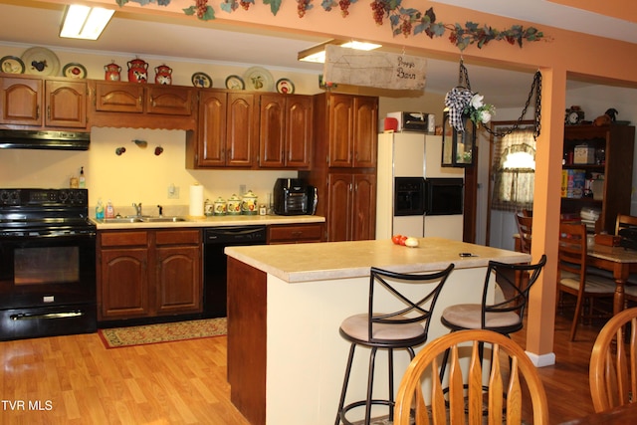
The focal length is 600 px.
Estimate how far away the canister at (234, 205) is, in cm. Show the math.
Edges: (233, 194), (233, 214)
Physical size: about 20.6 cm
Apparent size = 214 - 194 = 20 px
Depth = focal length * physical size / apparent size = 600 * 20.6 / 20 = 618.0 cm
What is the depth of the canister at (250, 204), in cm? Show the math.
Edges: (249, 190), (249, 214)
Physical size: about 25.4 cm
Apparent size = 214 - 190 = 24 px
Depth = focal length * physical size / apparent size = 600 * 25.4 / 24 = 635.0 cm
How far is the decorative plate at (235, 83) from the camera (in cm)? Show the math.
Edges: (225, 83), (244, 83)
Physical size: about 19.8 cm
Apparent size = 244 - 225 = 19 px
Depth = focal length * physical size / apparent size = 600 * 19.8 / 19 = 625.3 cm
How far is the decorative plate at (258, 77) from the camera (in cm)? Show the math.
Edges: (243, 78), (273, 78)
Physical size: about 30.3 cm
Apparent size = 273 - 243 = 30 px
Depth = focal length * physical size / apparent size = 600 * 30.3 / 30 = 606.0 cm
